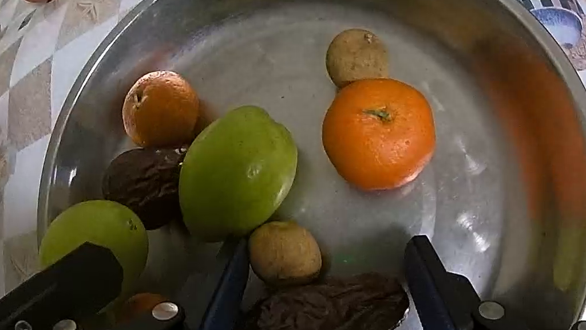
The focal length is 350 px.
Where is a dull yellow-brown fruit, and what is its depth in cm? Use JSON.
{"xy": [355, 55], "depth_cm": 12.4}
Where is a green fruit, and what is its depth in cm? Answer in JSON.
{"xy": [237, 175], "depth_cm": 10.9}
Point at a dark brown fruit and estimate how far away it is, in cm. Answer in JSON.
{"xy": [142, 177], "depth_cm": 12.2}
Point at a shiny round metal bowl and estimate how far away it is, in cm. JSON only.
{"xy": [511, 200], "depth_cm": 11.7}
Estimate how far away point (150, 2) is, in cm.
14.1
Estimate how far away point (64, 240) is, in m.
0.10
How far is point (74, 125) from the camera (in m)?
0.14
